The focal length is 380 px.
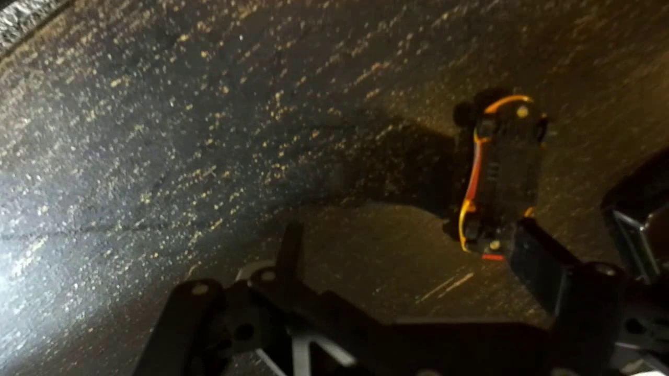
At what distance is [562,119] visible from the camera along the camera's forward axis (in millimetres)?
182

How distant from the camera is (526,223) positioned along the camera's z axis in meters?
0.15

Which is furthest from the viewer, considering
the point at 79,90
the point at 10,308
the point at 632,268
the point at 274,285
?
the point at 632,268

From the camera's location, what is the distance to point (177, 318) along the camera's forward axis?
9.6 cm

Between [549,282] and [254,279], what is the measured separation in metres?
0.10

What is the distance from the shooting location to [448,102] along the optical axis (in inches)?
6.75

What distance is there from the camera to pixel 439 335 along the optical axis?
9.1cm

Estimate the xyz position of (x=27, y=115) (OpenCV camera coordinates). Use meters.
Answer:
(-0.120, -0.029, 0.149)

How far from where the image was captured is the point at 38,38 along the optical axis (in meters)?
0.14

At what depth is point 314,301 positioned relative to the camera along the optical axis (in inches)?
3.76

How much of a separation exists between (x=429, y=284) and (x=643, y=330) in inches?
3.79

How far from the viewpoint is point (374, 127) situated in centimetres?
17.0

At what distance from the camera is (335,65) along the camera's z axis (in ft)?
0.52

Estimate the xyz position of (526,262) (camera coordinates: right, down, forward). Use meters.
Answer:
(0.073, 0.028, 0.148)

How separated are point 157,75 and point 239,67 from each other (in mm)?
32

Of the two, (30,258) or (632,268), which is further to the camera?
(632,268)

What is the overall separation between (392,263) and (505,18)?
0.402ft

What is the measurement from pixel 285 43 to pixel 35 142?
0.350 ft

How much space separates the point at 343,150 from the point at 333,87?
0.03 metres

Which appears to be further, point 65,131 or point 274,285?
point 65,131

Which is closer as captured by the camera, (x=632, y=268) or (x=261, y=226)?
(x=261, y=226)

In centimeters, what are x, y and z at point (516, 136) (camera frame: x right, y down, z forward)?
(8.0, -2.4, 17.1)

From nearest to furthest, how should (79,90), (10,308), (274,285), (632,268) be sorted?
(274,285) < (79,90) < (10,308) < (632,268)
